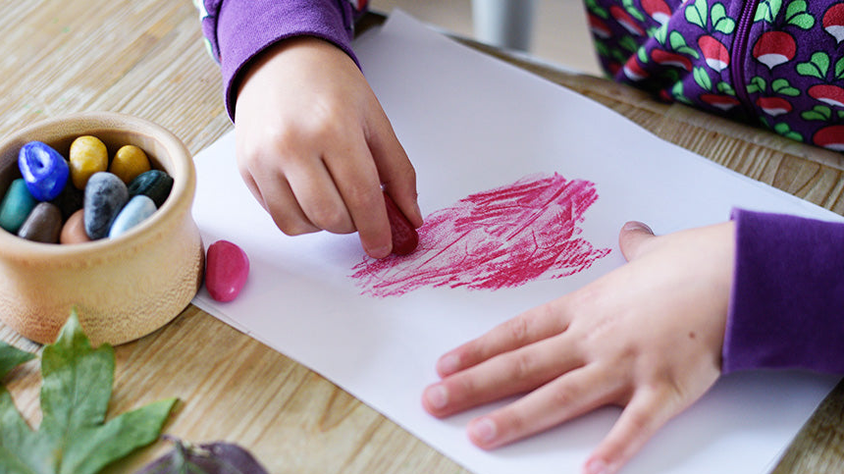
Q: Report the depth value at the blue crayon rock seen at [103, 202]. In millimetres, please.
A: 409 millimetres
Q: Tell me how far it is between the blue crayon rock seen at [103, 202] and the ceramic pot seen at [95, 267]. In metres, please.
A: 0.030 metres
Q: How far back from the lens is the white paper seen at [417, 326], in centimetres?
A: 43.0 centimetres
